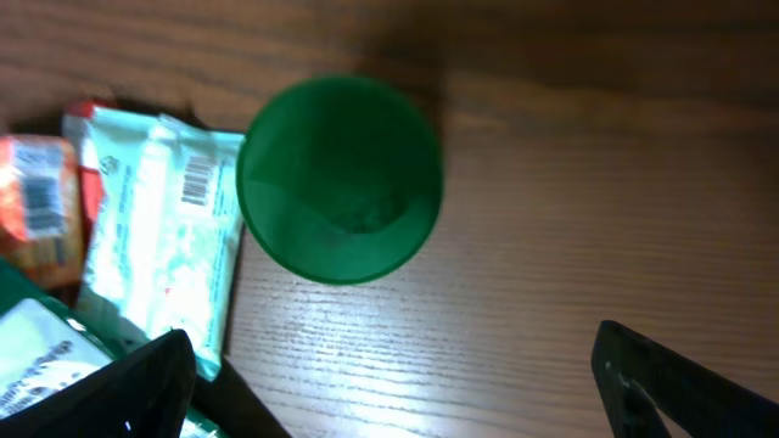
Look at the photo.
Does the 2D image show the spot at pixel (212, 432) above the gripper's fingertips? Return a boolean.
False
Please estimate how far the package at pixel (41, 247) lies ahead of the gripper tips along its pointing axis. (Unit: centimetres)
9.4 cm
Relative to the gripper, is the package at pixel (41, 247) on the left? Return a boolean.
True
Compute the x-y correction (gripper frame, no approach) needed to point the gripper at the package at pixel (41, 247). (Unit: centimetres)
16.8 cm to the left, 2.1 cm down
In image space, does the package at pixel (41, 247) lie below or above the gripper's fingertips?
Above
